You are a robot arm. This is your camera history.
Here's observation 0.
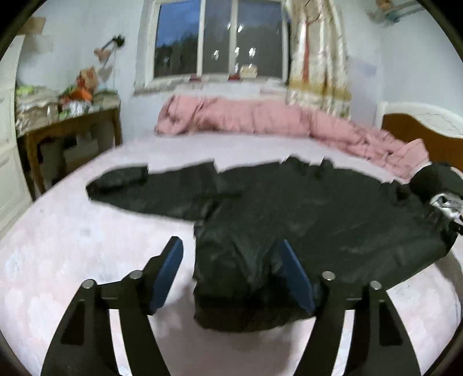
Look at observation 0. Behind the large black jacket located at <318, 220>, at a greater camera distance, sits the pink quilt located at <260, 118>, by 681 mm.
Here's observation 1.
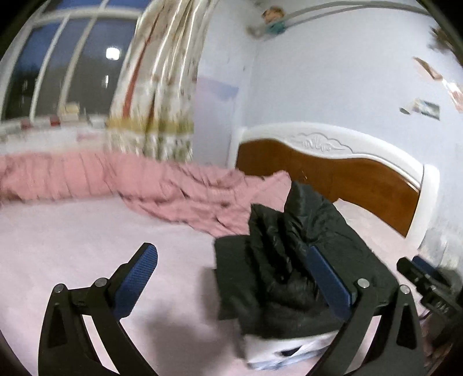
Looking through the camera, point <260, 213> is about 269 mm away.
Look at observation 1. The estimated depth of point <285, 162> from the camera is 1052 mm.
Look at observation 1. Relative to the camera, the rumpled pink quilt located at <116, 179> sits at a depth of 724 mm.
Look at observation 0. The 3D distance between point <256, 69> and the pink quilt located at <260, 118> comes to 568 mm.
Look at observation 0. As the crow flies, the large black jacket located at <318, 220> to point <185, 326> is 257 mm.
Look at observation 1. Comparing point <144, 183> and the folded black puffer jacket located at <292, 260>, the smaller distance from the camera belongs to the folded black puffer jacket located at <292, 260>.
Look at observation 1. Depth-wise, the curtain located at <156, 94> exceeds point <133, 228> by 286 mm.
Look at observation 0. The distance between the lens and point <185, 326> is 139 mm.
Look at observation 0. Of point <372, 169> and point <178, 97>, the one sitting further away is point <178, 97>.
